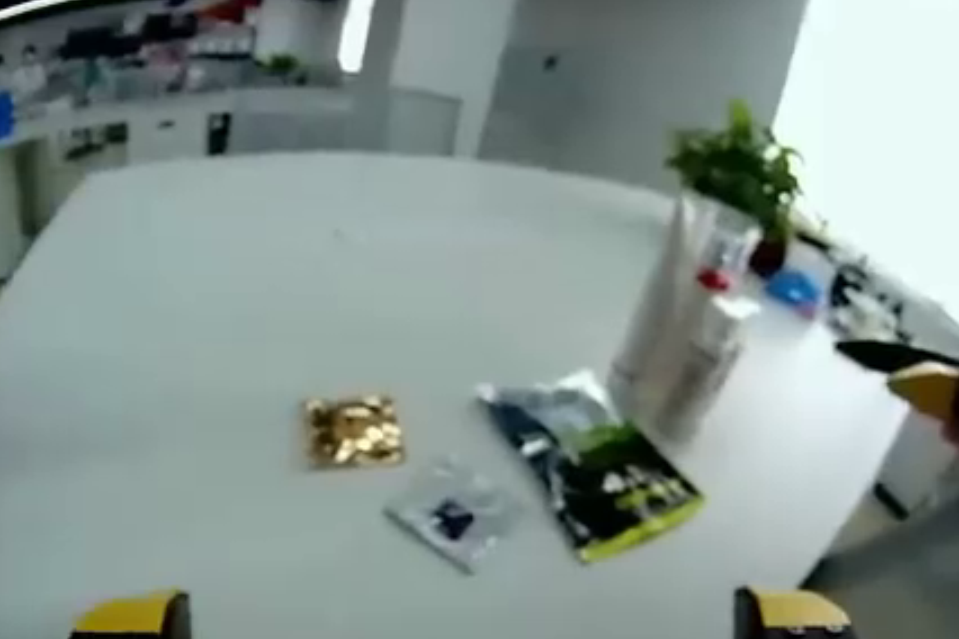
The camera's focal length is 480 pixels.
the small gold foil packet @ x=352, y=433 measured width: 6.2 centimetres.
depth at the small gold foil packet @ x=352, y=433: 31.1 centimetres.
